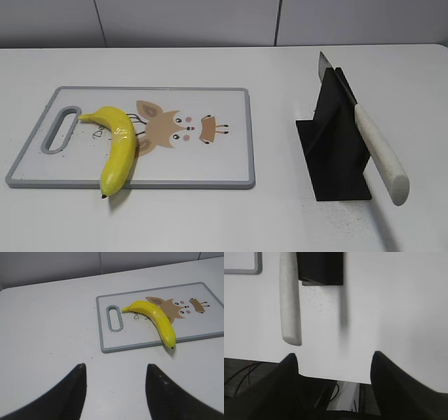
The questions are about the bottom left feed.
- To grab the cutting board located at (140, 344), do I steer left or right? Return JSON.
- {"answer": "right"}
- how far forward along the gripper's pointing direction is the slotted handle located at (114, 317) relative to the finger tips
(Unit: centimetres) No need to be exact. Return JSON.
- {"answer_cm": 39}
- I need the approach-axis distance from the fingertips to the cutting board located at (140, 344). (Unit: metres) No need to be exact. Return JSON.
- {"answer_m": 0.29}
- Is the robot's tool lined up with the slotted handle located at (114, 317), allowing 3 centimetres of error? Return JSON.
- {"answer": false}
